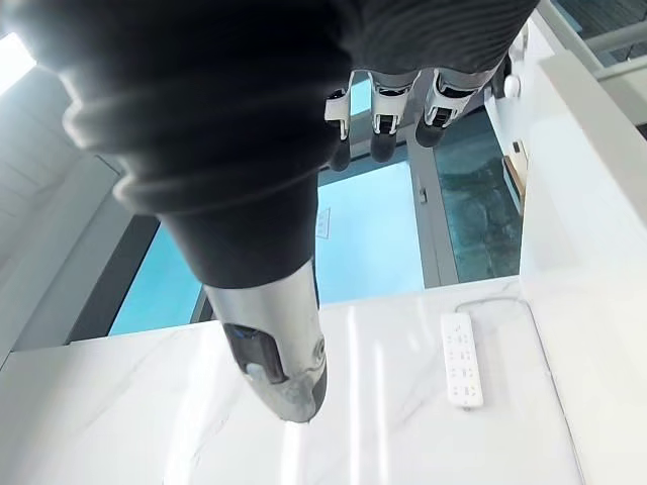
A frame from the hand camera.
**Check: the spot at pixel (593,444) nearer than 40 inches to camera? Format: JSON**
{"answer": true}

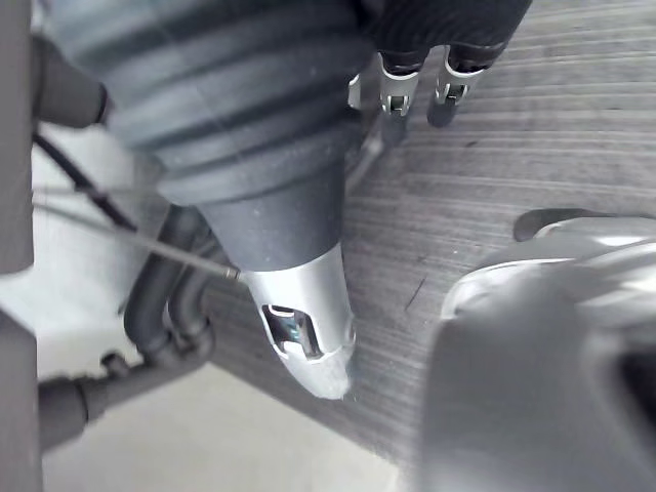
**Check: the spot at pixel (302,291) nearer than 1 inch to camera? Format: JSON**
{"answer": false}

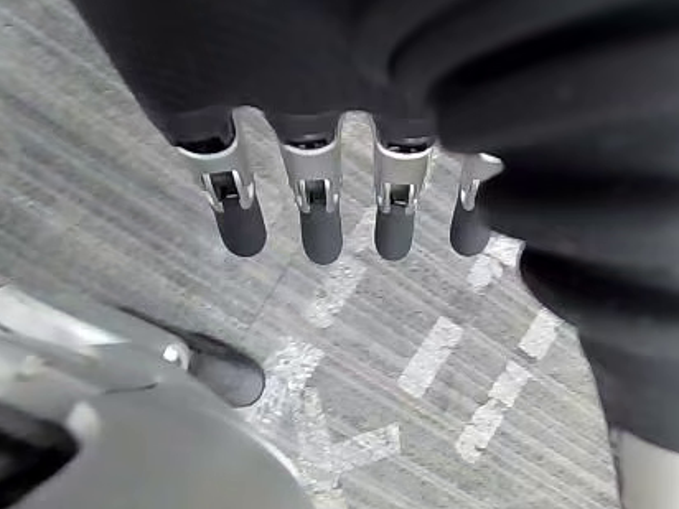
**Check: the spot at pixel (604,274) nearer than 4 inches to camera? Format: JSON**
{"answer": true}

